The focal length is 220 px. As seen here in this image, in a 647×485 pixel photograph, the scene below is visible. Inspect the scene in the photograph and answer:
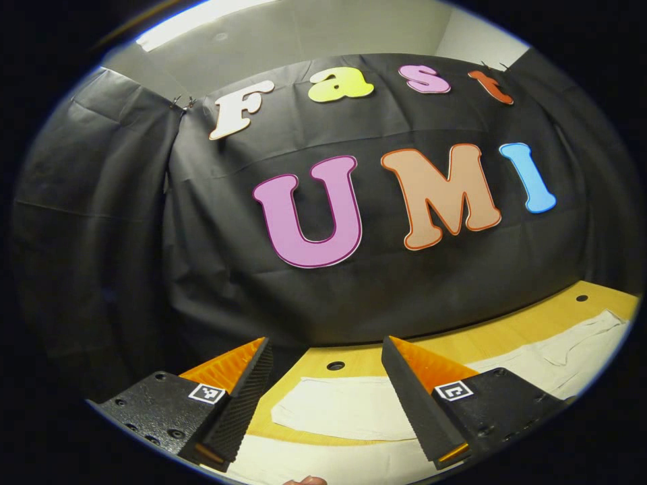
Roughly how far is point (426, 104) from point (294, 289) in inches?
31.70

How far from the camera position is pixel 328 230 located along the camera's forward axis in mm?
565

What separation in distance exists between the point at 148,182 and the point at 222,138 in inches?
14.13

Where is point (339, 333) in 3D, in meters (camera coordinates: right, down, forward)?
(0.047, 0.313, 0.602)

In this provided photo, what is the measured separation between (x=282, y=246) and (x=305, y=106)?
550mm

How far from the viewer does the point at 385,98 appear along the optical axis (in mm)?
550

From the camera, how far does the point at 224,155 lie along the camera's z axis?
0.65 m

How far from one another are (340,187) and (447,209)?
0.30 m

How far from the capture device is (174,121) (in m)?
0.73

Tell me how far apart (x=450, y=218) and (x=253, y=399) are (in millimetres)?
605

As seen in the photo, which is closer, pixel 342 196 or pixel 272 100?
pixel 342 196

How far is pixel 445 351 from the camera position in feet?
1.42

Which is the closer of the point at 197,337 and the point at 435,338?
the point at 435,338

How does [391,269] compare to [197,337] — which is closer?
[391,269]

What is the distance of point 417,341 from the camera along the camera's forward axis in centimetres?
54.1

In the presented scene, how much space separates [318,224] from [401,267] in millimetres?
257

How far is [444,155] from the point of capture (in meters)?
0.51

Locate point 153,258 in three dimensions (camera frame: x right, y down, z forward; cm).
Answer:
(-63.2, 6.2, 61.6)

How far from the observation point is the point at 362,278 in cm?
56.0

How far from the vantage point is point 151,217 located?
621 millimetres

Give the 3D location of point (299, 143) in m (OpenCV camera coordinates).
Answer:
(-0.074, -0.343, 0.589)
